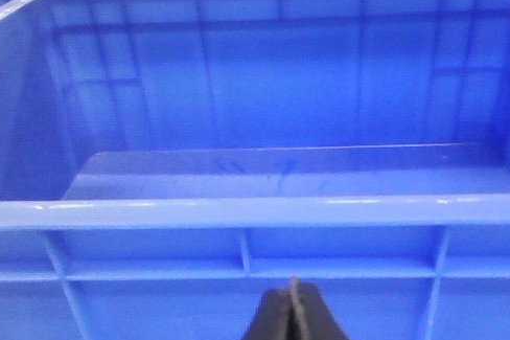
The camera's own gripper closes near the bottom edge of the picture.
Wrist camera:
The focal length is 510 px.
(1) If I wanted my jaws lined up with the blue crate at (394, 139), how far would I slide sideways?
Solution: 4.1 inches to the right.
(2) I want to know how far the blue crate at (394, 139) is from the camera.
Solution: The blue crate at (394, 139) sits about 19.9 inches away.
